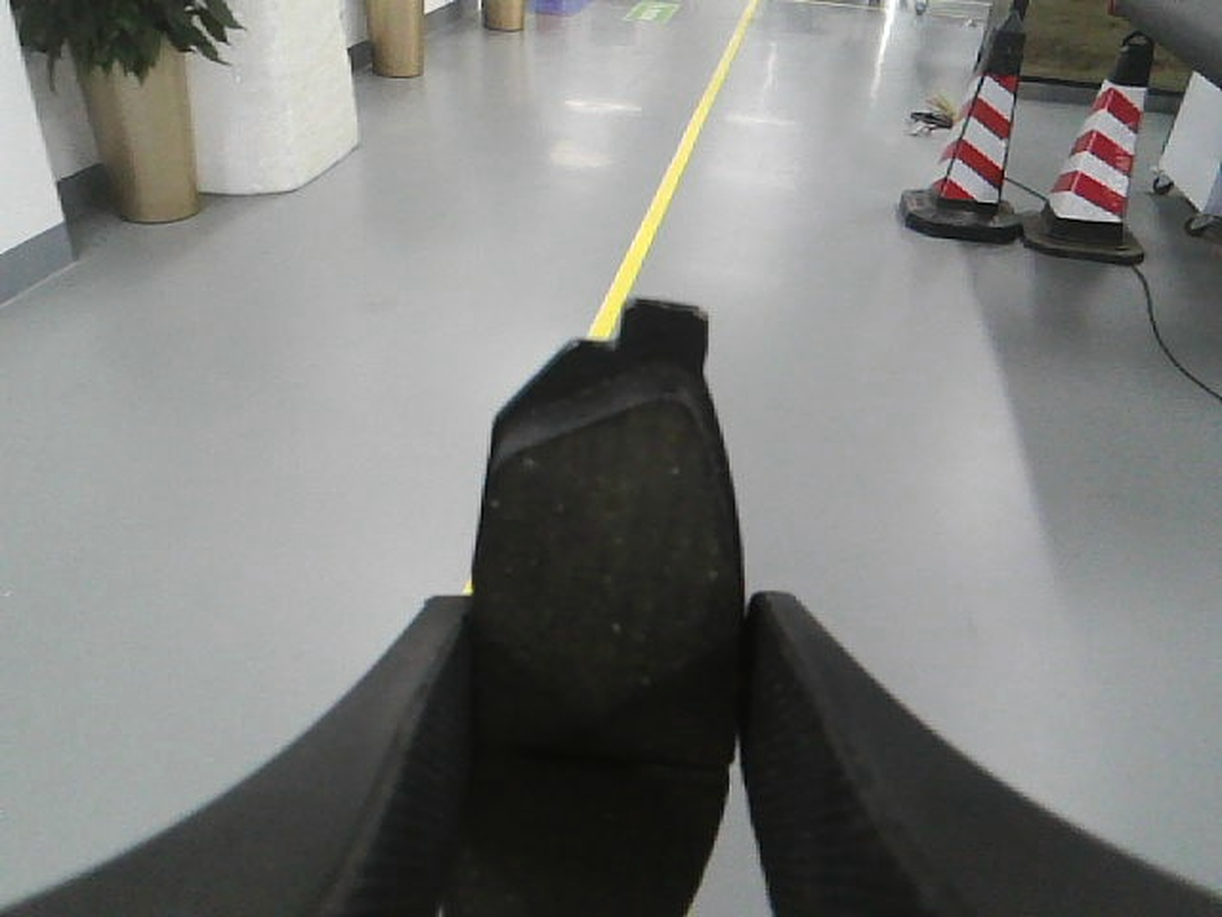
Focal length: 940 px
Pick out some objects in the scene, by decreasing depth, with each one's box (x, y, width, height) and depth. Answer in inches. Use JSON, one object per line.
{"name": "red white traffic cone", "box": [899, 11, 126, 232], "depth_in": 126.6}
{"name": "red white traffic cone", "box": [1022, 32, 131, 232], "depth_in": 123.0}
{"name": "potted green plant", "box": [10, 0, 231, 222], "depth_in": 98.3}

